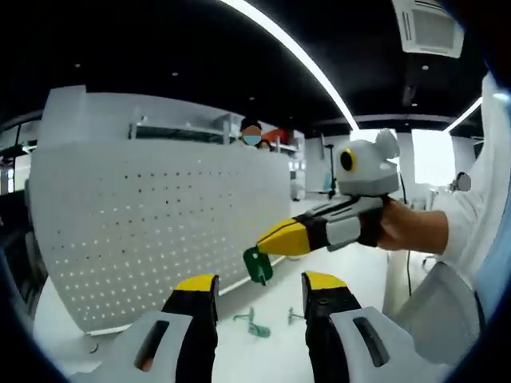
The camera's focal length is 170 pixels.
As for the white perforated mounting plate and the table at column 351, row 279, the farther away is the table.
